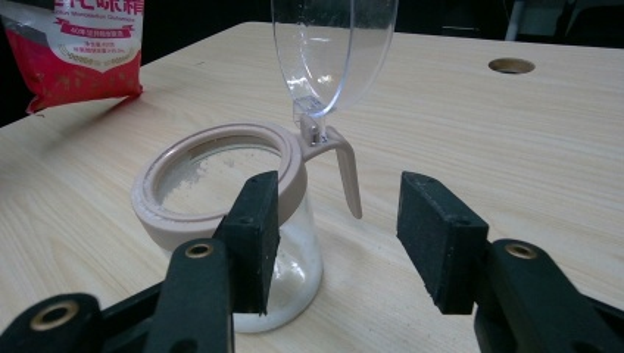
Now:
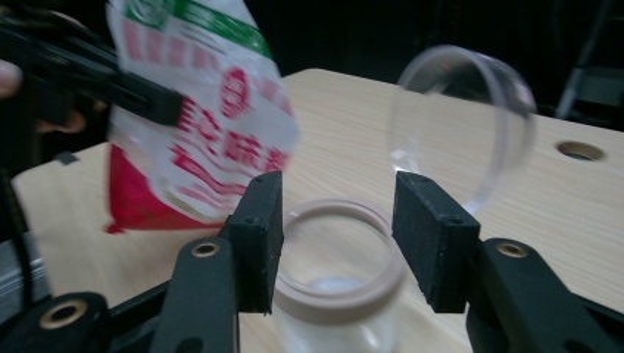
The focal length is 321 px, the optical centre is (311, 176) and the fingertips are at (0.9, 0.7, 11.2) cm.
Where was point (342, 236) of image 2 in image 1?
[247, 169]
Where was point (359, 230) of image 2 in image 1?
[266, 161]
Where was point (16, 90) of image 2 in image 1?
out of view
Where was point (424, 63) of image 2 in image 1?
out of view
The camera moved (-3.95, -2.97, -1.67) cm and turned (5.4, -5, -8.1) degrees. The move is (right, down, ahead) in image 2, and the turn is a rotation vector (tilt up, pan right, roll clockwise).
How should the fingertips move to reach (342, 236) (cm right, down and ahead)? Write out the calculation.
Same point in image 1: (247, 169)
Lens distortion: small
Without the rotation = (247, 169) rotated by (-5.4, 5, 8.1) degrees = (275, 192)
Parallax in x = 275 - 342 = -67 px
Pixels from centre = 275 - 311 = -36 px
Depth = (focal length * move right - pixels from centre * move ahead) / parallax = (321 * (-3.95) - (-36) * (-1.67)) / (-67) = (-1267.95 - 60.12) / (-67) = -1328.07 / (-67) = 19.8 cm
Right of the camera = (x - centre x) * depth / focal length = (342 - 311) * 19.8 / 321 = 1.9 cm
Down from the camera = (y - centre y) * depth / focal length = (236 - 176) * 19.8 / 321 = 3.7 cm
From the fingertips = (right, down, depth) - fingertips = (1.9, 3.7, 19.8) - (0.9, 0.7, 11.2) = (1.0, 3.0, 8.6) cm
Between the fingers? no
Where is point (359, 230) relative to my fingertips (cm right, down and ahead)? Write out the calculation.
Same point in image 1: (266, 161)
Lens distortion: small
Without the rotation = (266, 161) rotated by (-5.4, 5, 8.1) degrees = (295, 187)
Parallax in x = 295 - 359 = -64 px
Pixels from centre = 295 - 311 = -16 px
Depth = (focal length * move right - pixels from centre * move ahead) / parallax = (321 * (-3.95) - (-16) * (-1.67)) / (-64) = (-1267.95 - 26.72) / (-64) = -1294.67 / (-64) = 20.2 cm
Right of the camera = (x - centre x) * depth / focal length = (359 - 311) * 20.2 / 321 = 3.0 cm
Down from the camera = (y - centre y) * depth / focal length = (230 - 176) * 20.2 / 321 = 3.4 cm
From the fingertips = (right, down, depth) - fingertips = (3.0, 3.4, 20.2) - (0.9, 0.7, 11.2) = (2.1, 2.7, 9.0) cm
Between the fingers? no
